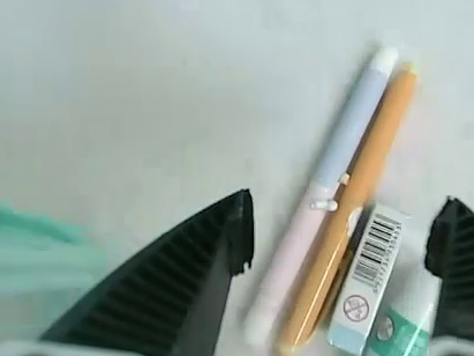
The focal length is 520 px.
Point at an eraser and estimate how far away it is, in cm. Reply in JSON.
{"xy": [365, 277], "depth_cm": 21.7}
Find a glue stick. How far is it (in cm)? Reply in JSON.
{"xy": [393, 347], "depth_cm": 21.0}
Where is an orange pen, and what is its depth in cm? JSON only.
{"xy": [365, 179], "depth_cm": 23.0}
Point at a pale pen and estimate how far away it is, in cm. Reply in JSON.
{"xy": [336, 157], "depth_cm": 23.8}
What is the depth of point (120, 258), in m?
0.245
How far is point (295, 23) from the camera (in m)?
0.256
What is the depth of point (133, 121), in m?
0.257
